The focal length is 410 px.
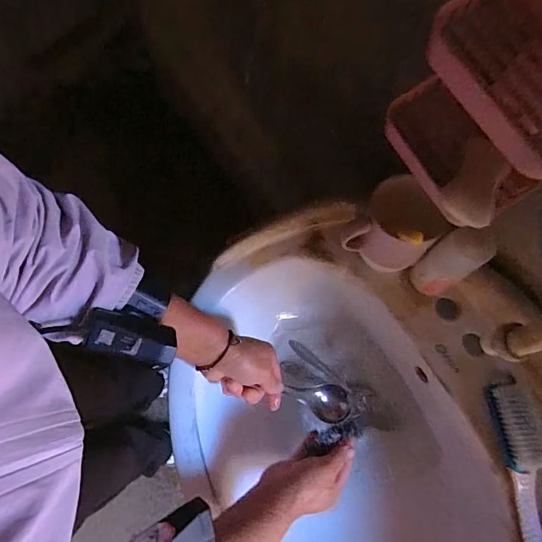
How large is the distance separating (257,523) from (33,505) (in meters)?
0.24

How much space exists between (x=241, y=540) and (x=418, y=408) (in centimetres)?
28.4

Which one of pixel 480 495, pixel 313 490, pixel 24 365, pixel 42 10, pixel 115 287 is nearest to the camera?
pixel 24 365

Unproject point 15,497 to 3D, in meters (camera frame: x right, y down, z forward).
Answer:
(-0.111, 0.098, 0.177)

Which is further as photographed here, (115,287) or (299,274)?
(299,274)

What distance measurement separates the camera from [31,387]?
207 millimetres

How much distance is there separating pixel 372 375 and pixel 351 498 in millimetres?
153

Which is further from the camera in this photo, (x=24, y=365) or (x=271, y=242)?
(x=271, y=242)

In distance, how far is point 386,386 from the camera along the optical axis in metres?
0.55

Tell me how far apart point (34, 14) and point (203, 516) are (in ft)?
4.02

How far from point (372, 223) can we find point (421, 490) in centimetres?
32.9

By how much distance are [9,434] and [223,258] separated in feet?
1.06

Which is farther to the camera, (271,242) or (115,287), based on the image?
(271,242)

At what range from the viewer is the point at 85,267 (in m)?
0.32

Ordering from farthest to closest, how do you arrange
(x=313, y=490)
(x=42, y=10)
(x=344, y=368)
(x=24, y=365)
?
(x=42, y=10) → (x=344, y=368) → (x=313, y=490) → (x=24, y=365)

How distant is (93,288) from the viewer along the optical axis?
332 millimetres

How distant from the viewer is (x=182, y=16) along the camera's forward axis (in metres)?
0.97

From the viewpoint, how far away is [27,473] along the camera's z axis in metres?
0.18

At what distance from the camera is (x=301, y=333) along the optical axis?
0.57 meters

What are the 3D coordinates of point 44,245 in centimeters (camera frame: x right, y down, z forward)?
(-16.3, -1.8, 29.5)

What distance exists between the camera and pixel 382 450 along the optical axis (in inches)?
20.72

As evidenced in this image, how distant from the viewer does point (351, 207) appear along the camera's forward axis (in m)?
0.48

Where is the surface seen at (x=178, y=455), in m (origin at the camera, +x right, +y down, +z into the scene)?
(-0.098, 0.196, 0.433)
